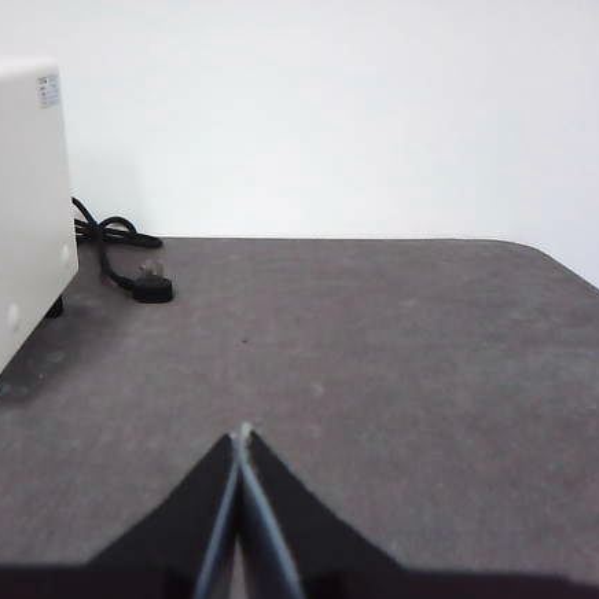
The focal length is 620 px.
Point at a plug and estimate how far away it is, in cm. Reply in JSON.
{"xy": [153, 289], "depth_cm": 57.3}
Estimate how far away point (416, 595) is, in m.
0.06
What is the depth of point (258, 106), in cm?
70.4
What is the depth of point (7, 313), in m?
0.40
